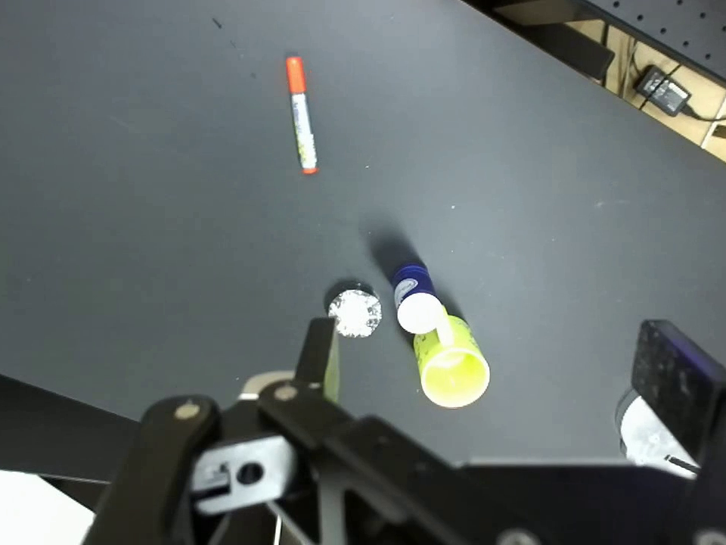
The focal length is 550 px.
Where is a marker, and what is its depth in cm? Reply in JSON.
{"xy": [293, 63], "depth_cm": 62.2}
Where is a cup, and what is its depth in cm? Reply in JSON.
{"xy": [454, 369], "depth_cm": 73.8}
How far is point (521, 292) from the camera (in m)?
0.77
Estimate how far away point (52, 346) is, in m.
0.75
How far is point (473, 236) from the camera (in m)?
0.73
